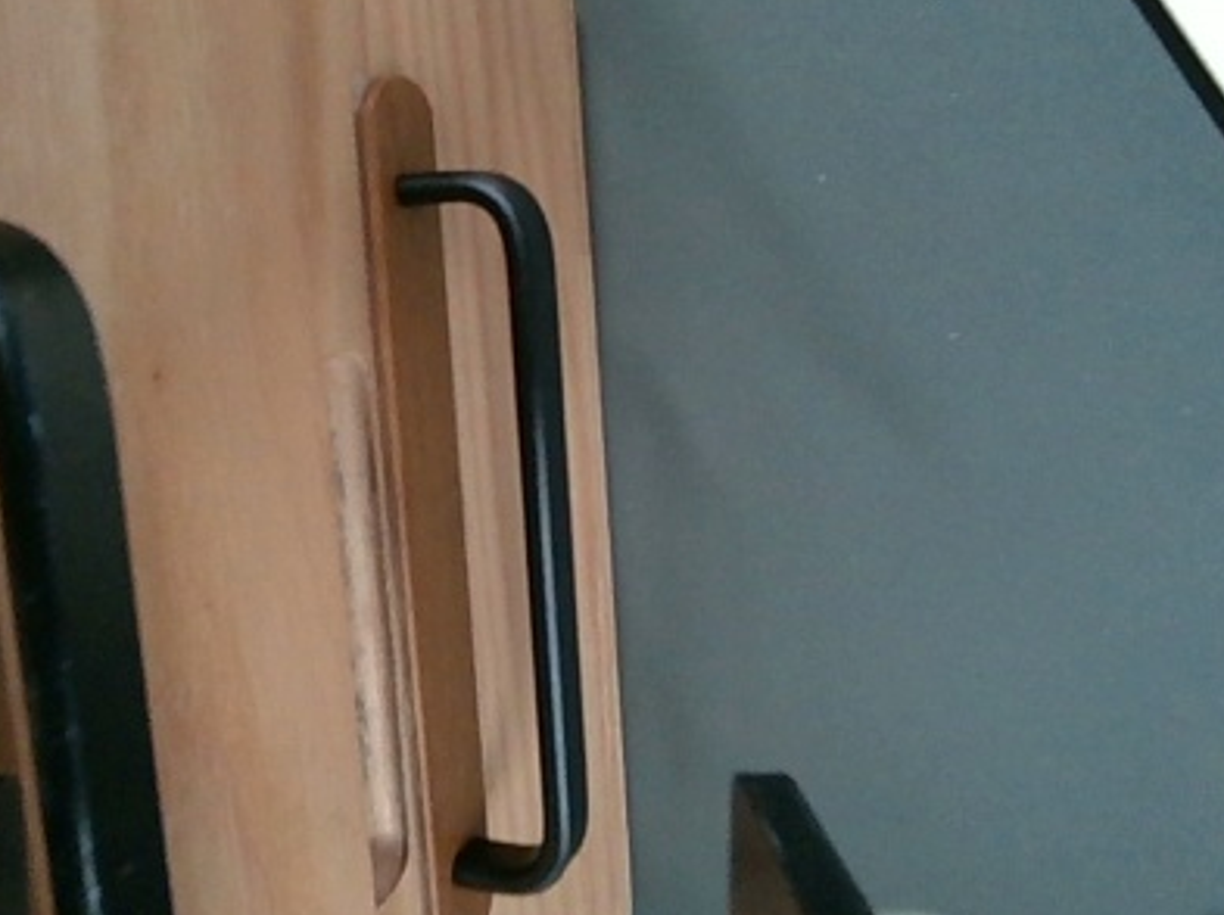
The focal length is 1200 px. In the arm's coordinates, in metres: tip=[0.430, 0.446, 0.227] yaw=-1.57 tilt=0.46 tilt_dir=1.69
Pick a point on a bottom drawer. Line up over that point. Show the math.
Bottom drawer: pixel (459, 45)
Spot straight below the gripper: (768, 418)
Gap right in the picture ≈ -0.060 m
Gap up in the picture ≈ 0.109 m
Picture right, in the arm's axes = (cos(yaw), sin(yaw)) = (cos(-1.57), sin(-1.57)) = (0.001, -1.000)
Picture up, in the arm's axes = (-sin(yaw), cos(yaw)) = (1.000, 0.001)
Move = gap right × picture right + gap up × picture up = -0.060 × (0.001, -1.000) + 0.109 × (1.000, 0.001) = (0.109, 0.060) m
Target = tip + move = (0.430, 0.446) + (0.109, 0.060) = (0.539, 0.506) m
Distance to move = √(0.109² + 0.060²) = 0.124 m
Lined up before the move (within 0.02 m)? 0.124 ≥ 0.02, so no
